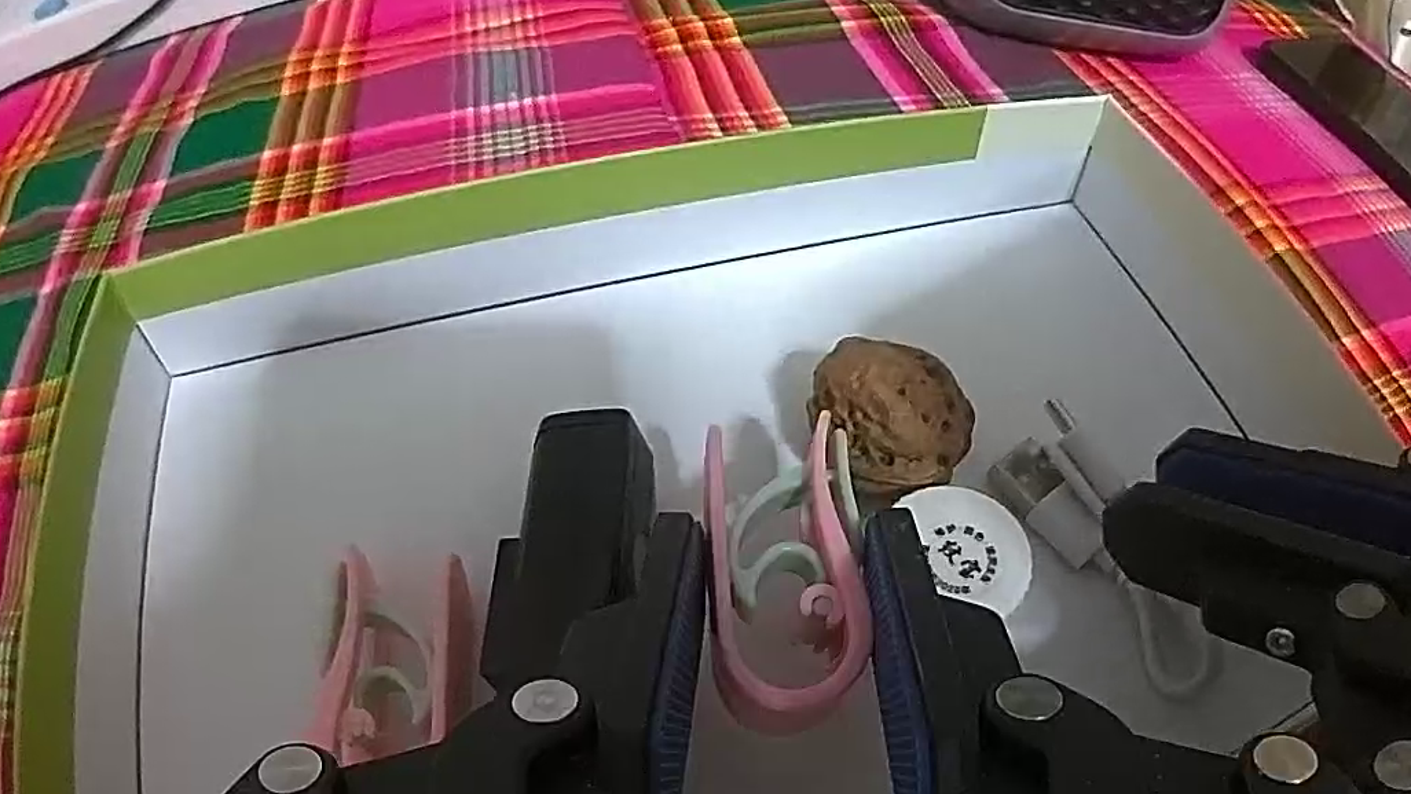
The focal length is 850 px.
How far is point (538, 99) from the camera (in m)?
0.247
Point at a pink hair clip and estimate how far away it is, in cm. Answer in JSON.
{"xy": [836, 606], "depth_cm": 11.6}
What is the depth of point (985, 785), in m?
0.070
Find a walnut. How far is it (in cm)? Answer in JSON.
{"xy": [898, 402], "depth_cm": 14.3}
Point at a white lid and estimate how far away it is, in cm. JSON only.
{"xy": [974, 544], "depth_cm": 13.3}
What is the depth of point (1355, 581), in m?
0.094
